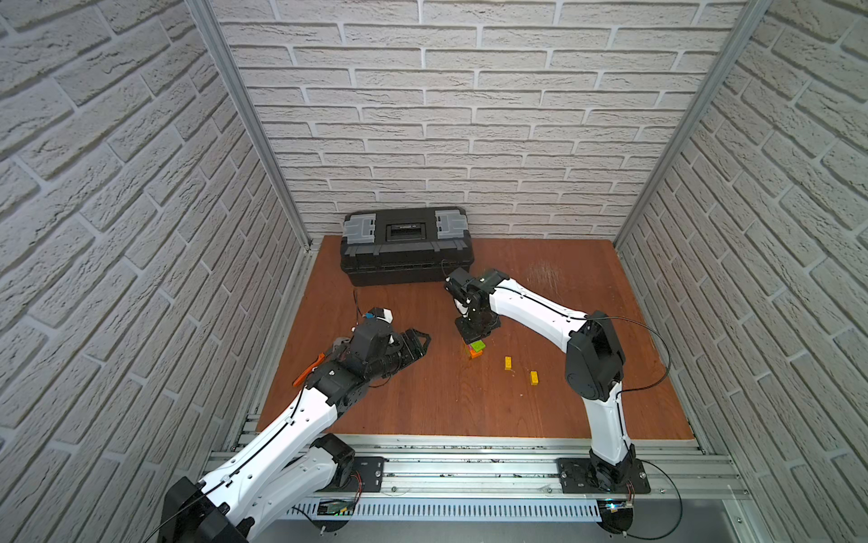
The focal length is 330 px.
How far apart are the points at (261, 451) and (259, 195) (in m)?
0.759
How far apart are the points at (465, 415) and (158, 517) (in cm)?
65.6
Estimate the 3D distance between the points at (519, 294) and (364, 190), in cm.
71.1
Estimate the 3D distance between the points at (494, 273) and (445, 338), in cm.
37.5
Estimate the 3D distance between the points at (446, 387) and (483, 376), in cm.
10.8
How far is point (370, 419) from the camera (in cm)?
83.8
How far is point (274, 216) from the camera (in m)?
1.052
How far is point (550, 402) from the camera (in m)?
0.867
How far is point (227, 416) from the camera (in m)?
0.834
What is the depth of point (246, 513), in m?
0.426
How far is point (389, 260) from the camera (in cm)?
99.8
